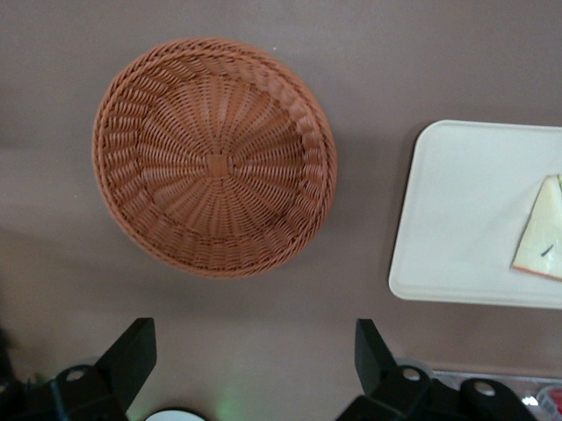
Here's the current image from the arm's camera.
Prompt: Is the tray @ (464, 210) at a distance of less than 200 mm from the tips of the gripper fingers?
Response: No.

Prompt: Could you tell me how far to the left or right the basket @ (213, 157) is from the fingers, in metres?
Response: Left 0.077 m.

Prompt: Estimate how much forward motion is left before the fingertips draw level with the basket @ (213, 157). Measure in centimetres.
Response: Approx. 30.0 cm.

